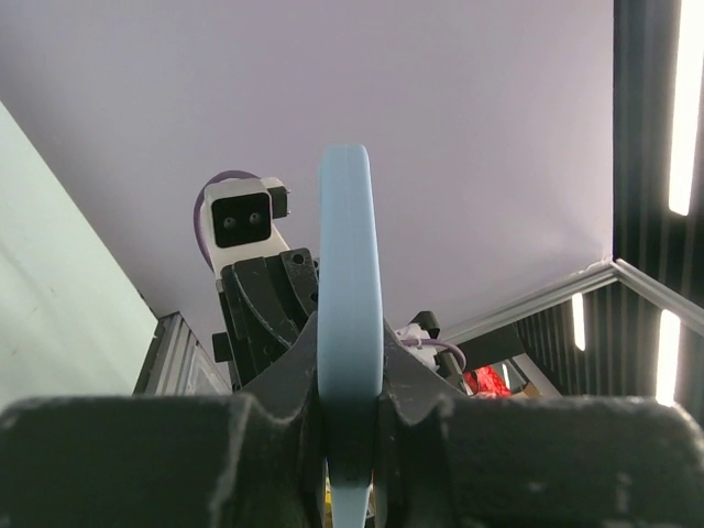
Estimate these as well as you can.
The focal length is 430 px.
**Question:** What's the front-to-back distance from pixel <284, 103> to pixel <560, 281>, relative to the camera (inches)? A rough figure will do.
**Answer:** About 11 inches.

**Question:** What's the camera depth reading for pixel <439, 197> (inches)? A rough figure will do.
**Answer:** About 32 inches.

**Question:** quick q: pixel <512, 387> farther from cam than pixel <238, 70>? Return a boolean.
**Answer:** True

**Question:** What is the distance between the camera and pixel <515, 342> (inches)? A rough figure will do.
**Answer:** About 41 inches.

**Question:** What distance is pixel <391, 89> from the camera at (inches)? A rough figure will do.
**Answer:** About 28 inches.

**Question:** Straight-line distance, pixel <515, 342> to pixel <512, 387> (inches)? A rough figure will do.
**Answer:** About 143 inches.

